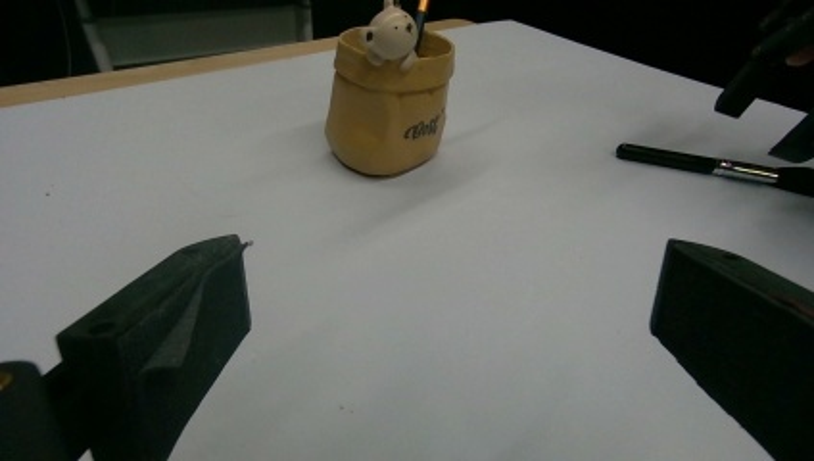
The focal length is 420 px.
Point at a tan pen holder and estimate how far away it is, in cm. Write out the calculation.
Location: (384, 121)
Opposite edges: (332, 93), (444, 109)
Apparent size = √((444 − 332)² + (109 − 93)²) = 113 px
Real size ≈ 7.3 cm
Distance = focal length × real size / apparent size = 420 × 7.3 / 113 = 27.1 cm
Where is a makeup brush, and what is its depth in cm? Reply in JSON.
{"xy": [791, 179], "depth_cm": 31.8}
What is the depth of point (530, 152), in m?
0.331
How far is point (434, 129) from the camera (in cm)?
28.3
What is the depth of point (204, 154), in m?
0.285
